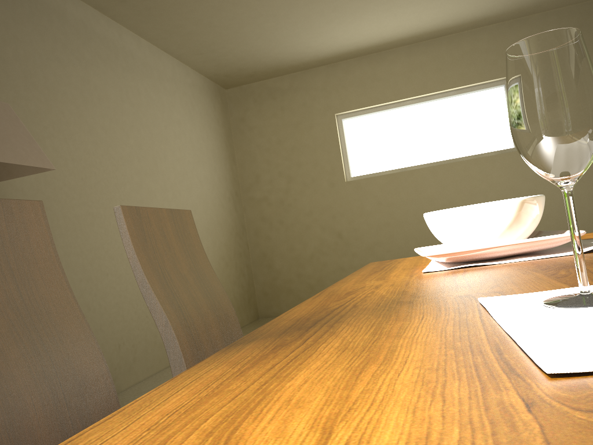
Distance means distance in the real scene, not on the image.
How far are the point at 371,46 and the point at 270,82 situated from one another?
1.37m

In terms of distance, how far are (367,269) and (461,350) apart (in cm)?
92

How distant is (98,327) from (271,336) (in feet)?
11.2

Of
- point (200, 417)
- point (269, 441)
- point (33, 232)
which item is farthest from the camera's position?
point (33, 232)

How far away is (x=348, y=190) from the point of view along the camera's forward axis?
6253 millimetres

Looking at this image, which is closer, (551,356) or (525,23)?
(551,356)

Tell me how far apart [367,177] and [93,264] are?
3.60m

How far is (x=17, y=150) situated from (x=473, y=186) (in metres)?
4.79

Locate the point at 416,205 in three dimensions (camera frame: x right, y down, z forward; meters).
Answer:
(1.41, -0.20, 6.04)

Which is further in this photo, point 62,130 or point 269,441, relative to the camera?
point 62,130

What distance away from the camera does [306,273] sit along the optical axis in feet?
21.0

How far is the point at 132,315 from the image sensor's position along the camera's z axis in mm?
4001

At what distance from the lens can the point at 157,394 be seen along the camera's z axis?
36cm

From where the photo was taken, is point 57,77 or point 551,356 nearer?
point 551,356

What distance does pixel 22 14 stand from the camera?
3.37 metres

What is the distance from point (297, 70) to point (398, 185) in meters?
1.89

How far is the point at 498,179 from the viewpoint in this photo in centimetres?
579

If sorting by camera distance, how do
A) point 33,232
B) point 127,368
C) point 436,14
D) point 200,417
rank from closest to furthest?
point 200,417
point 33,232
point 127,368
point 436,14

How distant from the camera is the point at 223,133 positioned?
21.0 ft

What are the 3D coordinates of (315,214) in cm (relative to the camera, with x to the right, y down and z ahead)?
(24, -10, 637)

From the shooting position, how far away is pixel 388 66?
6.12m

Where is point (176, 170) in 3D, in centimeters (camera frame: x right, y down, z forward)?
(-118, -51, 507)

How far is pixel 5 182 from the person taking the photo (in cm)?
302
